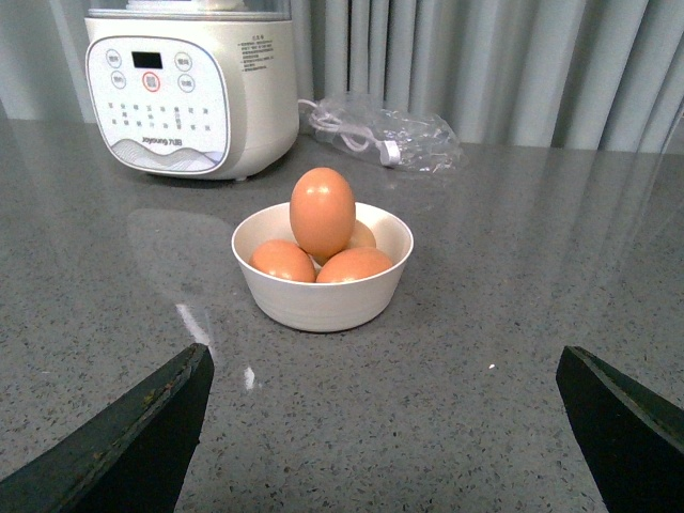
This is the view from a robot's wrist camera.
the white bowl located at <322, 305> forward distance from tips along the approach axis (cm): 12.5
end effector tip to the egg located at <322, 212> distance (cm): 17.3
the white bowl located at <322, 305> lateral offset from jaws (cm): 2.0 left
